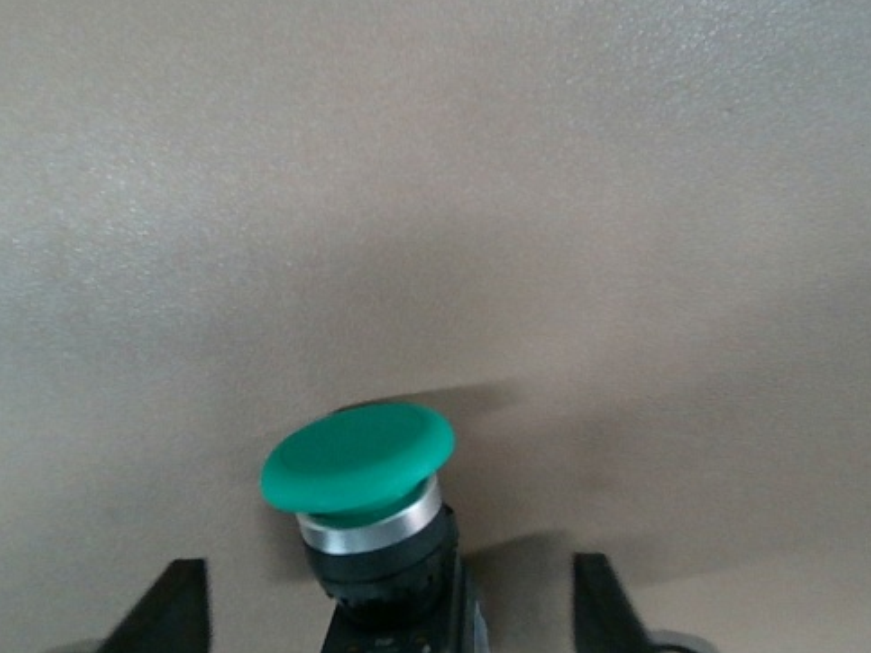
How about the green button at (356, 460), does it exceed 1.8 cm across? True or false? True.
